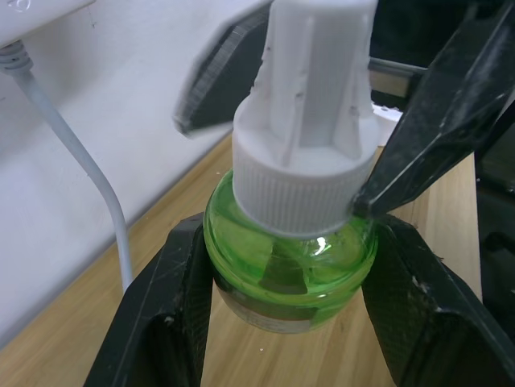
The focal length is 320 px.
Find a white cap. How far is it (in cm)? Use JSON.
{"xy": [306, 135], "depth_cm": 5.4}
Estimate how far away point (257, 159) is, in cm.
5.5
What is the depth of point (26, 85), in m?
0.141
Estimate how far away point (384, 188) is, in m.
0.063
